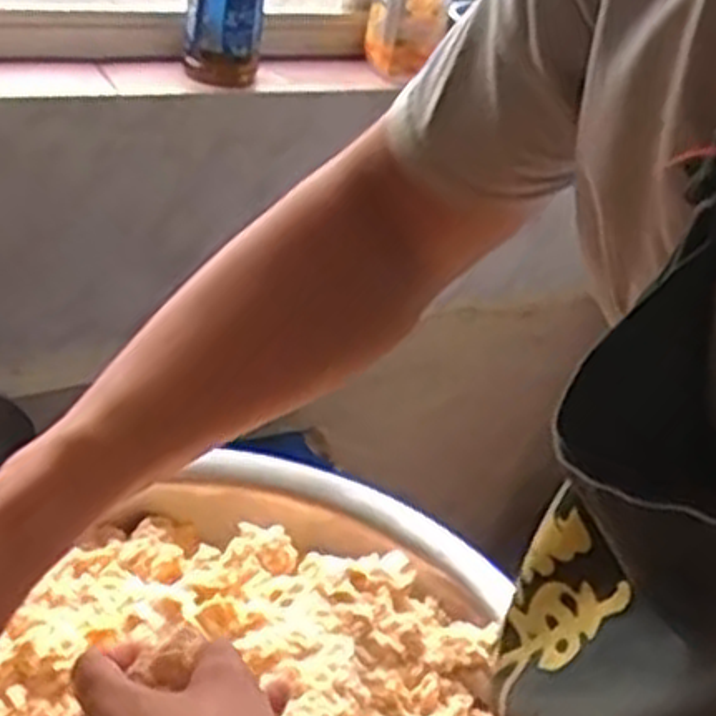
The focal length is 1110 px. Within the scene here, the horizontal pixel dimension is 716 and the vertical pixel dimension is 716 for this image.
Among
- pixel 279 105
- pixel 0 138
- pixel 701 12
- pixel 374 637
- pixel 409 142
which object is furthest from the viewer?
pixel 279 105

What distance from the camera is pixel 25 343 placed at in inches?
46.64

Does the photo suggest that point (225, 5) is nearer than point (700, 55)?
No

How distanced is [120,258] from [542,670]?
0.790 meters

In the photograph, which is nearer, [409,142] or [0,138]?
[409,142]

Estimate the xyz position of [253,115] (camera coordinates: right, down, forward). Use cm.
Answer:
(-11.2, -26.0, 116.8)

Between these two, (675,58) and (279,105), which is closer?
(675,58)

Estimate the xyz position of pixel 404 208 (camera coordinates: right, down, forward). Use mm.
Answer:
(20, -65, 477)

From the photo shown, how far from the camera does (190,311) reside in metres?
0.507

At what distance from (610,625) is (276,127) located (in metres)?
0.880

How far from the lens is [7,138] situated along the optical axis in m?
1.033

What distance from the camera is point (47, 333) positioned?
1.189 meters

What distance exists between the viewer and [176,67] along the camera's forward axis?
1.186m

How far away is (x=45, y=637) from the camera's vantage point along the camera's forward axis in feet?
2.086

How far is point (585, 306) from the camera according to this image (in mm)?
1437

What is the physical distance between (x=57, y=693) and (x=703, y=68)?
0.474 meters

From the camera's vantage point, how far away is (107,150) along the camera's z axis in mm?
1080

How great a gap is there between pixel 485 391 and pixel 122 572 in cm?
78.1

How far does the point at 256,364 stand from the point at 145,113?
0.676 meters

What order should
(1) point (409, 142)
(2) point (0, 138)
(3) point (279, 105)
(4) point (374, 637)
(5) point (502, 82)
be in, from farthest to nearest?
(3) point (279, 105), (2) point (0, 138), (4) point (374, 637), (1) point (409, 142), (5) point (502, 82)

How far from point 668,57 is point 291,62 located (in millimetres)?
915

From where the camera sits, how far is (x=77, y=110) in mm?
1070

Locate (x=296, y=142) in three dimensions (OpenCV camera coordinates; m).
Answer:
(-0.068, -0.239, 1.214)
